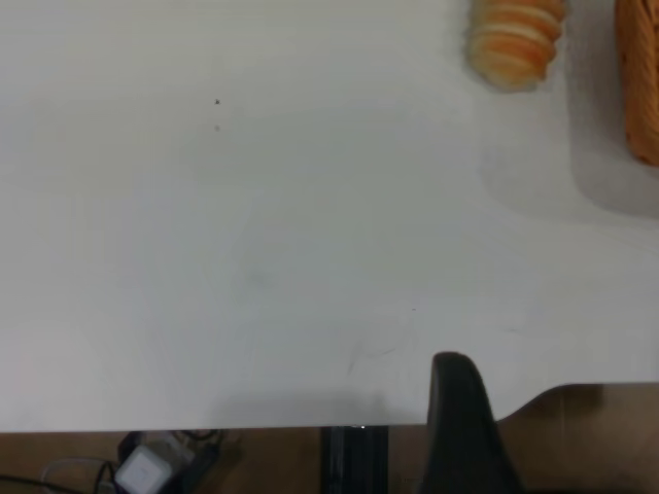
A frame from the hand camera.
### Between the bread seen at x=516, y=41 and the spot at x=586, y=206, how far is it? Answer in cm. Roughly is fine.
13

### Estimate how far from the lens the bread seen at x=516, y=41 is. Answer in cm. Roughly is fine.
44

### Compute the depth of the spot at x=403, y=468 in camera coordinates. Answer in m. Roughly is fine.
1.22

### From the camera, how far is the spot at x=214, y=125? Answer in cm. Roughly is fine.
46

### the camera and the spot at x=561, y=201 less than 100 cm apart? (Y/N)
Y.

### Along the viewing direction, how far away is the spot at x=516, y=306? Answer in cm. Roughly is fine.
44

